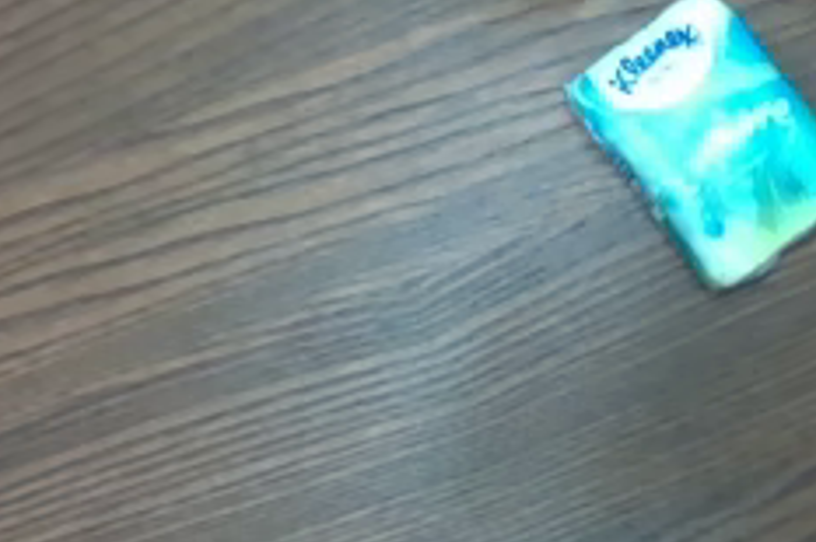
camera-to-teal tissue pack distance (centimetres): 32.1
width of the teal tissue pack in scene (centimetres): 5.0
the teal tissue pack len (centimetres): 7.2
